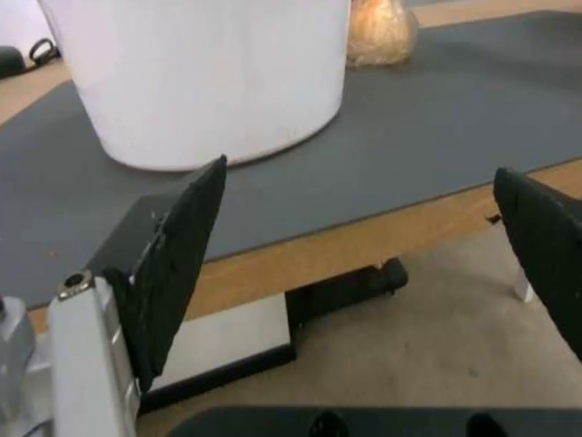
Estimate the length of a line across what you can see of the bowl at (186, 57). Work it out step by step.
True span ≈ 19.8 cm
Endpoints: (64, 61), (345, 53)
Span in the image = √((345 − 64)² + (61 − 53)²) = 281 px
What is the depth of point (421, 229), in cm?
22.9
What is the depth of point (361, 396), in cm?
103.6
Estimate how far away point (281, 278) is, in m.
0.214
